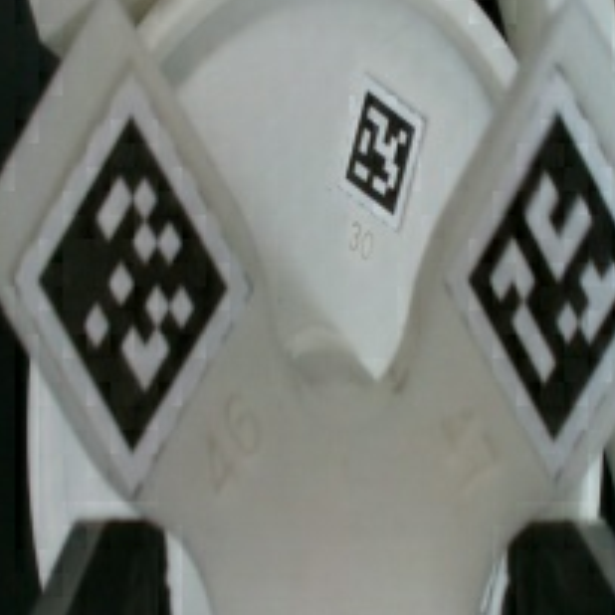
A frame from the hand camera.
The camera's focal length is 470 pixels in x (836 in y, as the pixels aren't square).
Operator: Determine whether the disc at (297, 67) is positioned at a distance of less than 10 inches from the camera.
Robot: yes
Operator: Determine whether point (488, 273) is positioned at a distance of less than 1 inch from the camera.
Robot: no
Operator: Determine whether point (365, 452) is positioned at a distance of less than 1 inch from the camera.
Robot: no
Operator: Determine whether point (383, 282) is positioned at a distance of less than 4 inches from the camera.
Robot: no
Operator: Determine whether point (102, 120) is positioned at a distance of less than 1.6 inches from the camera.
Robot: no
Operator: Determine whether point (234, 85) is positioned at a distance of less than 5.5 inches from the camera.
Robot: no
